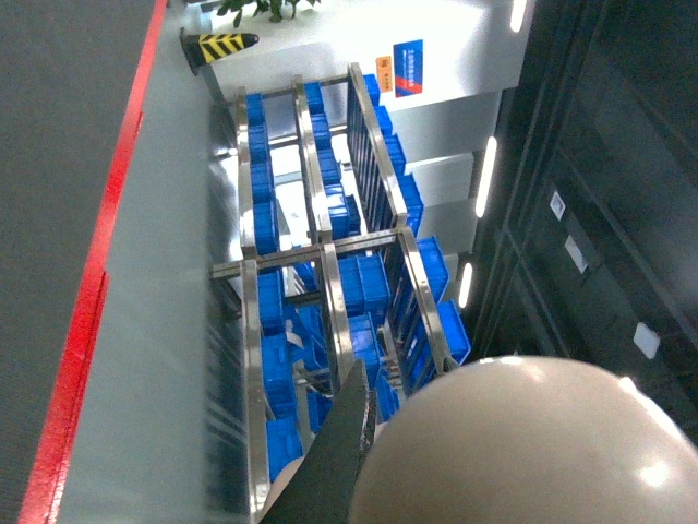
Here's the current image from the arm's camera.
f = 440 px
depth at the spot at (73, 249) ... 37 cm
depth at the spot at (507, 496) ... 6 cm
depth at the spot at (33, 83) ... 37 cm
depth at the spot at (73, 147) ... 41 cm
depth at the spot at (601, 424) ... 7 cm
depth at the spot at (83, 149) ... 42 cm
